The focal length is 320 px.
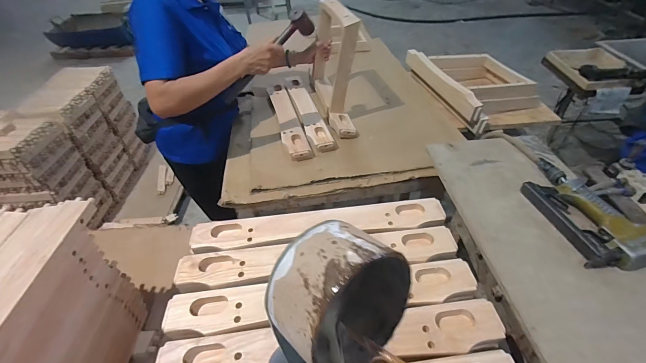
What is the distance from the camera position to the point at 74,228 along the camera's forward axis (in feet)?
1.737

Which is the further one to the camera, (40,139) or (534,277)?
(40,139)

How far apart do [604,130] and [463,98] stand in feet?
5.812

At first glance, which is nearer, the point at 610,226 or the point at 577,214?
the point at 610,226

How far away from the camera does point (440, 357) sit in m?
0.438

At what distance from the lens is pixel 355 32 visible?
35.93 inches

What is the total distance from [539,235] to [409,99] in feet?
2.704

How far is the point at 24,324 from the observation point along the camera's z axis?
43.7 centimetres

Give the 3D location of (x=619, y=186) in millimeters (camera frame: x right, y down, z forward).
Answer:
(655, 10, 673)

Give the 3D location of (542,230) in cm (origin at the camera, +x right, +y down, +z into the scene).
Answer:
(39.2, 8.7, 54.8)

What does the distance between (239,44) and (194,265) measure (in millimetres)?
825

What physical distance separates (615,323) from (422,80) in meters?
1.103

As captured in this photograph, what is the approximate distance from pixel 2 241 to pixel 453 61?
1578 millimetres

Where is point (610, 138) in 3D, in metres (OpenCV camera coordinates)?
(1.935, -0.288, 2.042)

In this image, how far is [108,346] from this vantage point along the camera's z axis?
594 millimetres

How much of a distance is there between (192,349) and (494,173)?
0.639 m

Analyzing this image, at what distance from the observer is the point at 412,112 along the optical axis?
1.142 metres

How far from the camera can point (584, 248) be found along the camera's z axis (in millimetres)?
504

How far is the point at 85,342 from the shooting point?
1.770ft

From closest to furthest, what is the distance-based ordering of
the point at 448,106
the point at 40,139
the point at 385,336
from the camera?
the point at 385,336
the point at 448,106
the point at 40,139

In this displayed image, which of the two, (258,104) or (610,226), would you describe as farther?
(258,104)

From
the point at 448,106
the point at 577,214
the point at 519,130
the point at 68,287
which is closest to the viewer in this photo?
the point at 68,287

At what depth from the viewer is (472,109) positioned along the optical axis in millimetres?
1015
